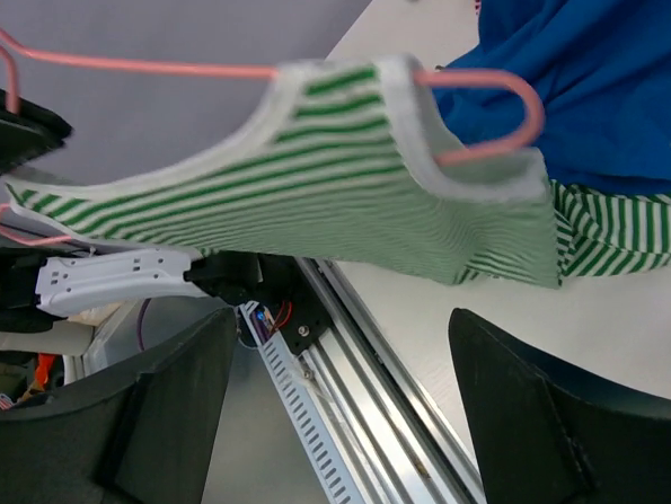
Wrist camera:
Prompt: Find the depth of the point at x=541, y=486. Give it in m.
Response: 0.081 m

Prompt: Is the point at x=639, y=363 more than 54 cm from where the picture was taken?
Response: no

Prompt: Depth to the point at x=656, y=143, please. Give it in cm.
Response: 35.1 cm

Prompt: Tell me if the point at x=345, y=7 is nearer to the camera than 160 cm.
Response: yes

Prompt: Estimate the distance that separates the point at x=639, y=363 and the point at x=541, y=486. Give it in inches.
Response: 13.2 in

